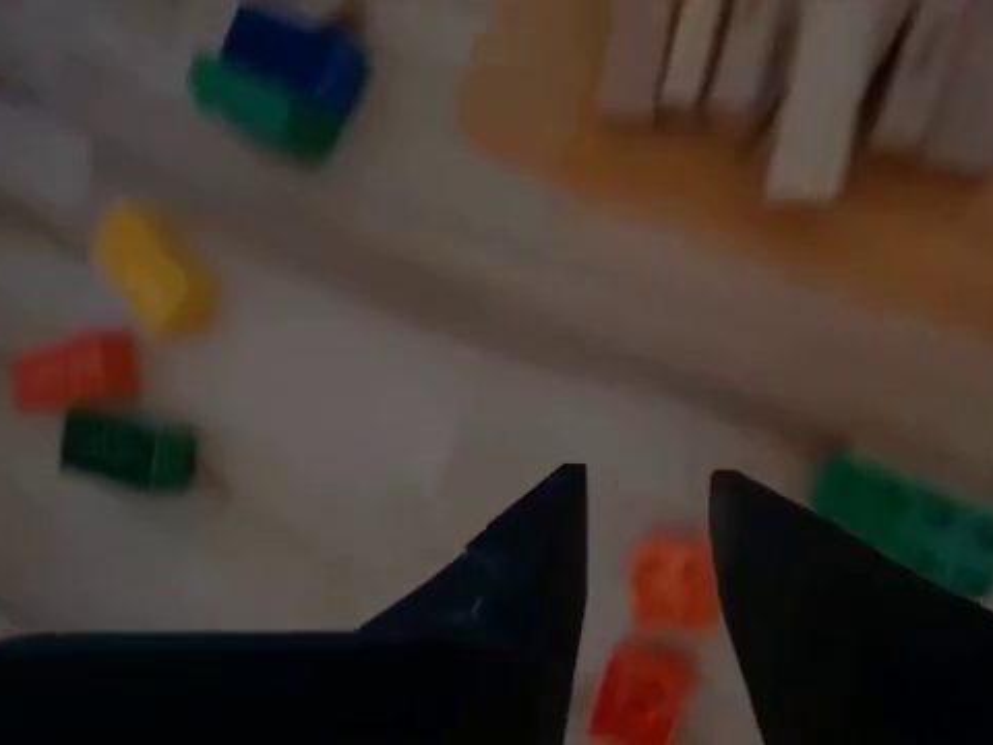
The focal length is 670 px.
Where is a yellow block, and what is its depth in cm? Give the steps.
Pixel: (141, 257)
Endpoints: (108, 211), (197, 326)
Span in the image = √((197 − 108)² + (326 − 211)²) = 145 px
Physical span ≈ 7.4 cm
Distance from the camera = focal length × physical span / span in the image = 670 × 7.4 / 145 = 34.2 cm
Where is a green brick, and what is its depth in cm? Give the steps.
Pixel: (123, 448)
Endpoints: (63, 439), (195, 464)
Span in the image = √((195 − 63)² + (464 − 439)²) = 134 px
Physical span ≈ 7.0 cm
Distance from the camera = focal length × physical span / span in the image = 670 × 7.0 / 134 = 35.0 cm
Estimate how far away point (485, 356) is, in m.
0.29
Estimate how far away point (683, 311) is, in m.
0.27
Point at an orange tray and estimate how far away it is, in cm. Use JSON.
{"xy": [942, 247], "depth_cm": 24.1}
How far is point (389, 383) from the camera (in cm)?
30.9
